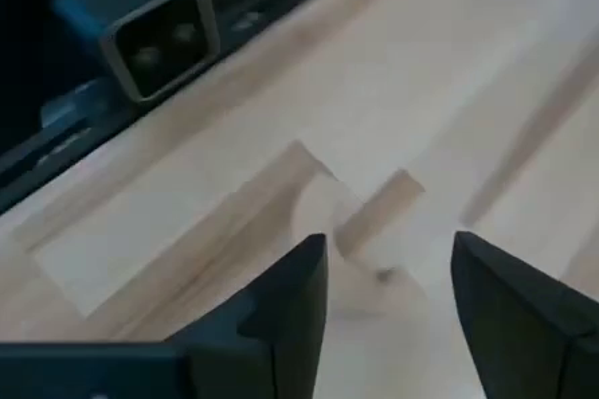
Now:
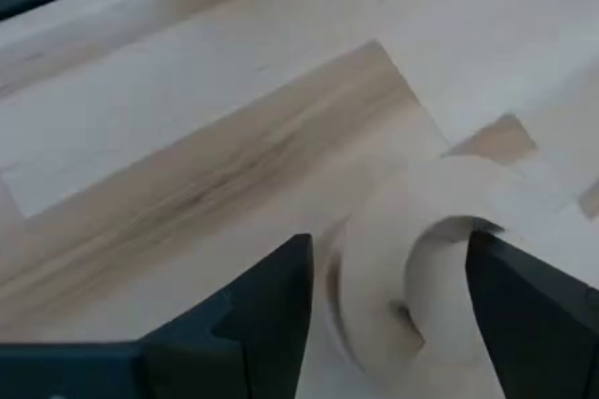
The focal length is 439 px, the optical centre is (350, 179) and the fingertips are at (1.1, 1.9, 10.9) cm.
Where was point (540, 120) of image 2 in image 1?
[423, 169]
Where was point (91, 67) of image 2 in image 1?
[110, 203]
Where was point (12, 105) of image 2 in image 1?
[61, 242]
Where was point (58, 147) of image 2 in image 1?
[97, 264]
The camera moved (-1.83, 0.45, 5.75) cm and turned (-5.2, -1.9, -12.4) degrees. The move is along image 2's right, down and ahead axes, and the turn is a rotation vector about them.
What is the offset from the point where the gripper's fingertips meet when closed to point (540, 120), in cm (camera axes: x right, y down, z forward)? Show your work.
Same point in image 1: (423, 169)
Lens distortion: small
Without the rotation = (423, 169) rotated by (5.2, 1.9, 12.4) degrees = (443, 147)
Shift in x = 443 - 540 = -97 px
Pixels from centre = 443 - 350 = 93 px
Depth = (focal length * move right - pixels from centre * move ahead) / shift = (439 * (-1.83) - 93 * 5.75) / (-97) = (-803.37 - 534.75) / (-97) = -1338.12 / (-97) = 13.8 cm
Right of the camera = (x - centre x) * depth / focal length = (540 - 350) * 13.8 / 439 = 6.0 cm
Down from the camera = (y - centre y) * depth / focal length = (120 - 179) * 13.8 / 439 = -1.9 cm
From the fingertips = (right, down, depth) - fingertips = (6.0, -1.9, 13.8) - (1.1, 1.9, 10.9) = (4.9, -3.8, 2.9) cm
Would the fingertips close on that exact spot? no
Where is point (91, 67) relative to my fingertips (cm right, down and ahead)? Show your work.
Same point in image 1: (110, 203)
Lens distortion: small
Without the rotation = (110, 203) rotated by (5.2, 1.9, 12.4) degrees = (132, 113)
Shift in y = 113 - 67 = 46 px
Pixels from centre = 113 - 179 = -66 px
Depth = (focal length * move down - pixels from centre * move ahead) / shift = (439 * 0.45 - (-66) * 5.75) / 46 = (197.55 - (-379.5)) / 46 = 577.05 / 46 = 12.5 cm
Right of the camera = (x - centre x) * depth / focal length = (91 - 350) * 12.5 / 439 = -7.4 cm
Down from the camera = (y - centre y) * depth / focal length = (67 - 179) * 12.5 / 439 = -3.2 cm
From the fingertips = (right, down, depth) - fingertips = (-7.4, -3.2, 12.5) - (1.1, 1.9, 10.9) = (-8.5, -5.1, 1.6) cm
Would the fingertips close on that exact spot? no
